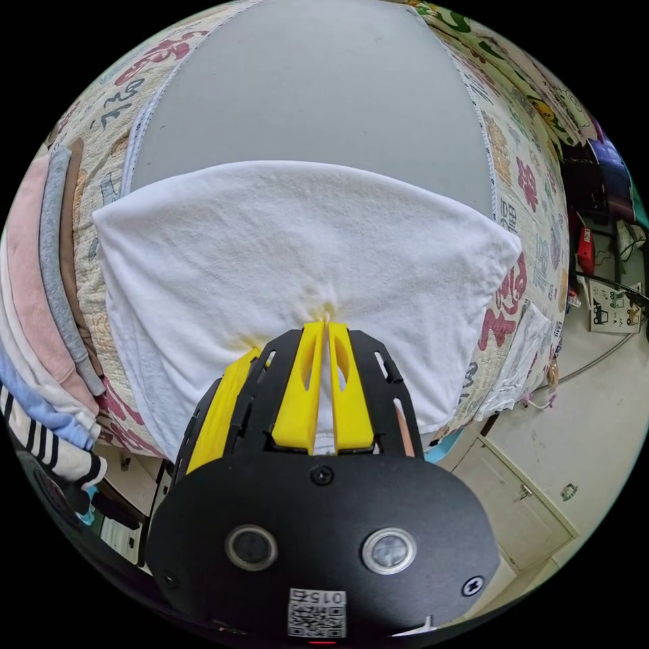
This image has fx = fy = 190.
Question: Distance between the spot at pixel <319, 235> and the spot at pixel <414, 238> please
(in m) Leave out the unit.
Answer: 0.10

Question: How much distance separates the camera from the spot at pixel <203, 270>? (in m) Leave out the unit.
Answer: 0.14

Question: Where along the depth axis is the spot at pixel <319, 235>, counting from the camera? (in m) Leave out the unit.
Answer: 0.16

